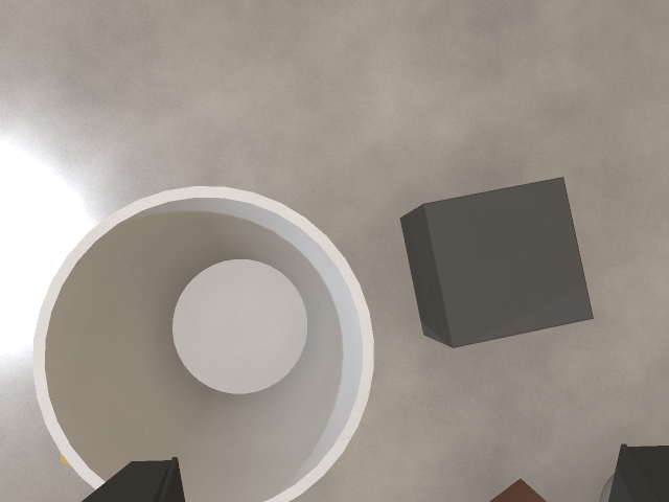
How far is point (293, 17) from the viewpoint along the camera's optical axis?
0.867ft

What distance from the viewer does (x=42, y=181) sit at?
0.835 ft

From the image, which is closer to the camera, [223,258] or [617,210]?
[223,258]

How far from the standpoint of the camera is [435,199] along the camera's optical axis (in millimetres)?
264

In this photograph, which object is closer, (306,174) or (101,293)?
(101,293)

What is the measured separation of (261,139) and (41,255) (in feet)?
0.341

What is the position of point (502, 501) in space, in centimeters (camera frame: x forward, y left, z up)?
(25.2, -6.9, -10.4)

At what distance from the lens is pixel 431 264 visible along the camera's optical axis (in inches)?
8.62

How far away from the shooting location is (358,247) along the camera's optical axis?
0.857 ft

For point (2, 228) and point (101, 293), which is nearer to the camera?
point (101, 293)

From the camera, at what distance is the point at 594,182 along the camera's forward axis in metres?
0.269

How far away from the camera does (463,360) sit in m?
0.262

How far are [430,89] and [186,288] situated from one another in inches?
5.32

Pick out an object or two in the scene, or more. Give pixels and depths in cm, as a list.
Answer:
- cube (496, 264): 21.2 cm
- cup (205, 346): 25.1 cm

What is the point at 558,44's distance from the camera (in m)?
0.271

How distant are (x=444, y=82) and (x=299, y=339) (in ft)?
0.421

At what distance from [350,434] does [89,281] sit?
8.3 centimetres

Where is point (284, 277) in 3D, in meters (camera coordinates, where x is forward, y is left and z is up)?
(0.255, 0.021, -0.011)
